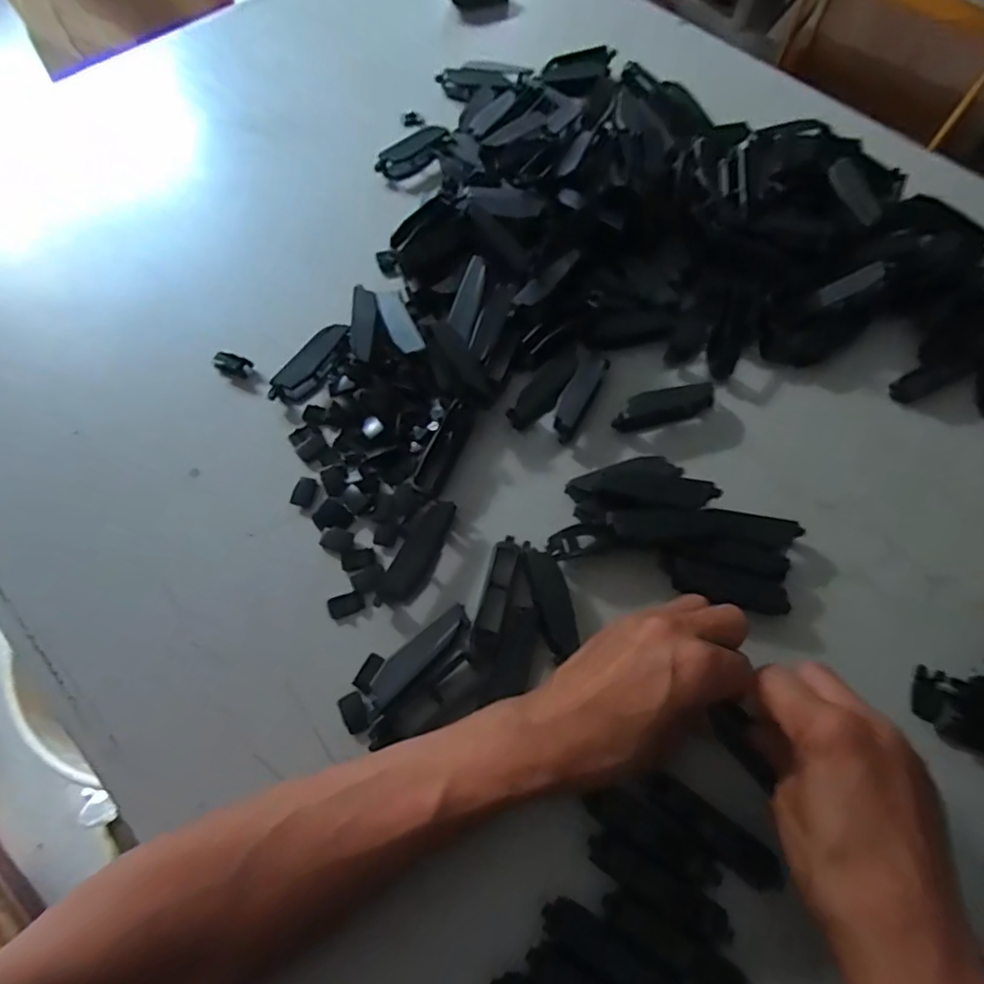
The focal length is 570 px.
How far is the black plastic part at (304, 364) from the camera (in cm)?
39.3
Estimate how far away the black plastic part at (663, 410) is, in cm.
38.8
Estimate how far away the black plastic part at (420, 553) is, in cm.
34.3
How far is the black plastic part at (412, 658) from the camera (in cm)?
31.9
